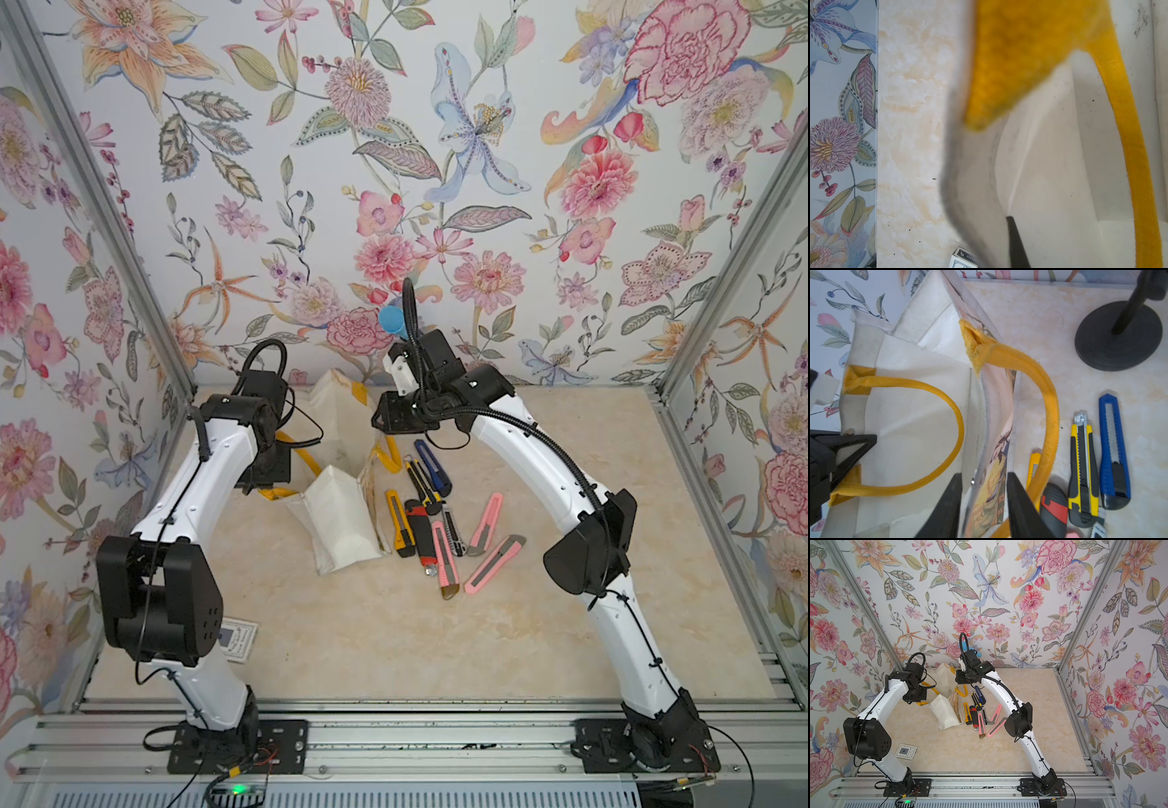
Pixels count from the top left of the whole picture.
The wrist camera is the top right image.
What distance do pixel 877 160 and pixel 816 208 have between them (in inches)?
4.51

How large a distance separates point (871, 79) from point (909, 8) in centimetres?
16.2

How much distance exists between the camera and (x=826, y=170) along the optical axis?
0.308 meters

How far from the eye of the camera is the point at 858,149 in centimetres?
35.0

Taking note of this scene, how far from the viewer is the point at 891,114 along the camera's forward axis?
297 millimetres

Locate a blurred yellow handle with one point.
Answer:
[1025,56]

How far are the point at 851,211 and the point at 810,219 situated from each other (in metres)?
0.063

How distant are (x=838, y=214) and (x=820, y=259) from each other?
7.3 cm

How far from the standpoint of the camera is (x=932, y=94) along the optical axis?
0.270m

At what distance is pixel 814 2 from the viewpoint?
256 mm

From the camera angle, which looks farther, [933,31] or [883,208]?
[883,208]

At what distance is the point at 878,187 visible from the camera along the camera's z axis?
1.077 ft

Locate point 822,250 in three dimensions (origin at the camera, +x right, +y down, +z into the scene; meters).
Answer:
(-0.297, 0.197, 0.324)

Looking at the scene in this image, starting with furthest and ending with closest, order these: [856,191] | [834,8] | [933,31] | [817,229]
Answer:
[856,191] → [817,229] → [834,8] → [933,31]

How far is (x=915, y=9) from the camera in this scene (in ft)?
0.847

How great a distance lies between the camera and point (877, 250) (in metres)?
0.352

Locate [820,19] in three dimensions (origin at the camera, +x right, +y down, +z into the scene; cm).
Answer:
(-24.5, -15.8, 26.6)

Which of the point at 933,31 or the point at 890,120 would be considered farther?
the point at 890,120
